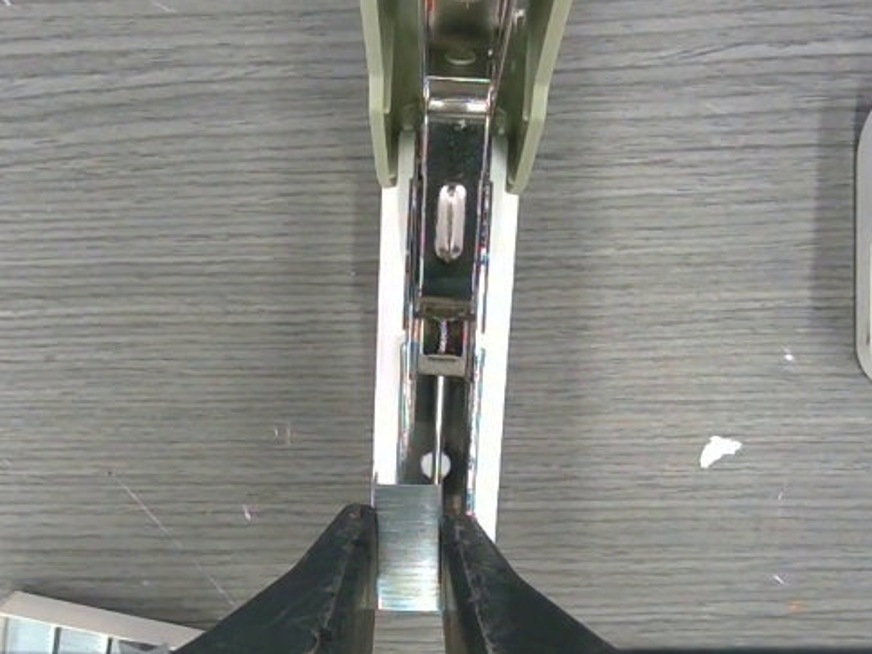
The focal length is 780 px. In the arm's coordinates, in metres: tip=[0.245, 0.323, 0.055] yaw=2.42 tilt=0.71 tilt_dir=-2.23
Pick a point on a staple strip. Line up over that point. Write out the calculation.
Staple strip: pixel (408, 519)
Going straight down, the gripper lands at: (408, 528)
Error right in the picture ≈ 0.000 m
Error up in the picture ≈ 0.001 m
Picture right, in the arm's axes = (cos(yaw), sin(yaw)) = (cos(2.42), sin(2.42)) = (-0.751, 0.661)
Picture up, in the arm's axes = (-sin(yaw), cos(yaw)) = (-0.661, -0.751)
Move = error right * picture right + error up * picture up = 0.000 * (-0.751, 0.661) + 0.001 * (-0.661, -0.751) = (-0.001, -0.001) m
New position = tip + move = (0.245, 0.323) + (-0.001, -0.001) = (0.244, 0.322) m
Length of the move = sqrt((-0.001)^2 + (-0.001)^2) = 0.001 m
Lined up to begin with (within 0.02 m)? 0.001 < 0.02, so yes
